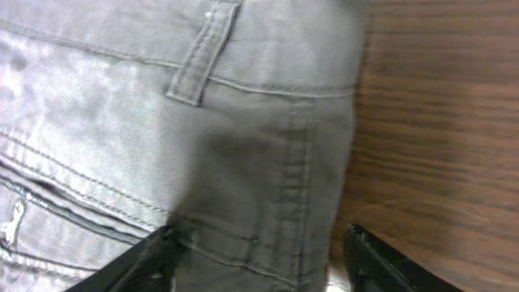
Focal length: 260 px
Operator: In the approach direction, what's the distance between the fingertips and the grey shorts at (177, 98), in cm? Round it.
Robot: Still 4 cm.
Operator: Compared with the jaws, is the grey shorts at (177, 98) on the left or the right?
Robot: Left, judging by the image.
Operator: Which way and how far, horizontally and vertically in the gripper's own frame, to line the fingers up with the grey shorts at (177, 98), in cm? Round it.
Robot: You'd move 4 cm left and 4 cm up.
